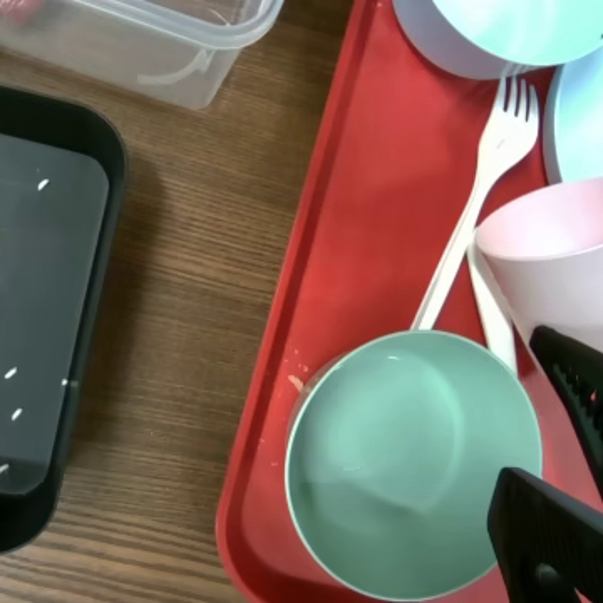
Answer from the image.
Is the pink cup at (563, 257) leftward or rightward of the gripper?
Answer: It's right for the pink cup at (563, 257).
How far apart sideways are the gripper tips and the fork handle at (438, 292), and in what direction?
Answer: From here, 108 millimeters to the right.
find the forward offset of the fork handle at (438, 292) from the fingertips along the gripper's axis
Answer: Close to 187 millimeters.
how far in front of the tool tip is the pink cup at (563, 257), along the approach
Answer: Approx. 131 millimeters.
